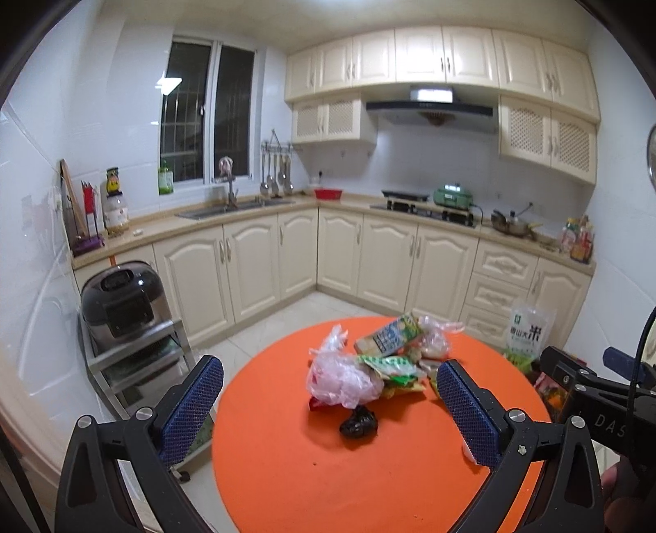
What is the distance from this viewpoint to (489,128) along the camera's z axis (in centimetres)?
137.5

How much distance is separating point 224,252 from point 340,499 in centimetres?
143.2

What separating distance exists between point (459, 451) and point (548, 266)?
4.821 feet

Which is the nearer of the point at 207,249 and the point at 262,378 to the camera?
the point at 262,378

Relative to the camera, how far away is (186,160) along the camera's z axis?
5.131 feet

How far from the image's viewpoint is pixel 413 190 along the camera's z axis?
2.06 meters

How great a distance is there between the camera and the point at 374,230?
1.80 metres

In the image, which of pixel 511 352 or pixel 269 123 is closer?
pixel 511 352

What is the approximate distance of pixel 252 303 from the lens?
1743 millimetres

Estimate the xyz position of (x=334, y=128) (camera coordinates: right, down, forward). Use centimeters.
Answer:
(4.3, -135.8, 193.9)

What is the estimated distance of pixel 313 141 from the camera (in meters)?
2.10

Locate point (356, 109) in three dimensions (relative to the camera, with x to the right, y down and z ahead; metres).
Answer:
(0.225, -1.448, 1.768)

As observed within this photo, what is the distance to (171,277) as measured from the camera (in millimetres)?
1194

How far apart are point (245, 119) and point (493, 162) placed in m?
2.08

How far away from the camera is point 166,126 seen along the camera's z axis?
4.323ft

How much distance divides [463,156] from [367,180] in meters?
0.92

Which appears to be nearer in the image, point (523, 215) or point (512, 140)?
point (512, 140)
